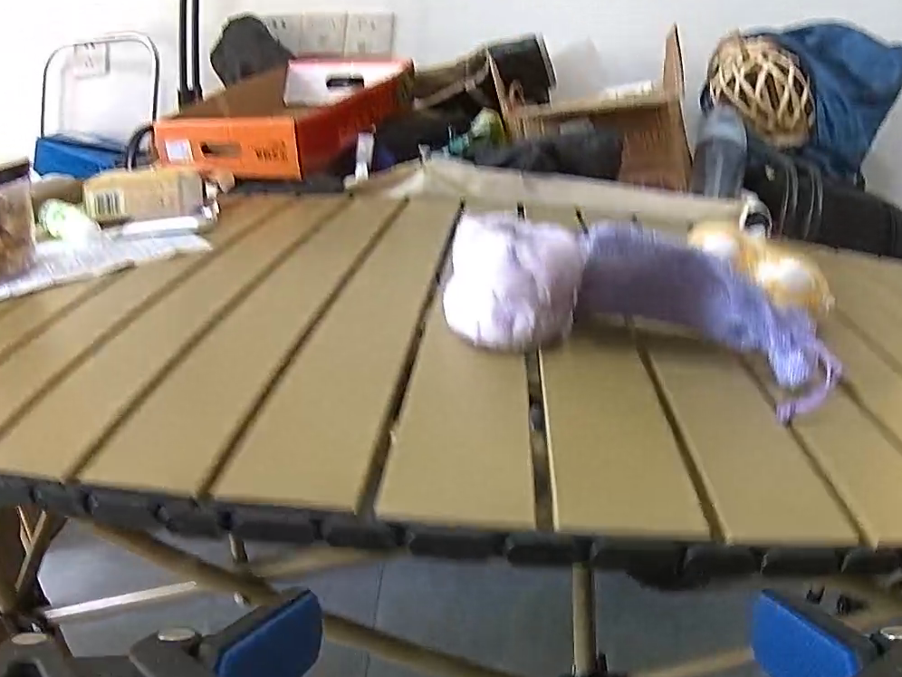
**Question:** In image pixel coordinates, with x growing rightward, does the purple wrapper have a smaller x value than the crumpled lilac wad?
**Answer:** no

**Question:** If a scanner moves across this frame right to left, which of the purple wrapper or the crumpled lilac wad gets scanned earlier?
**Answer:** the purple wrapper

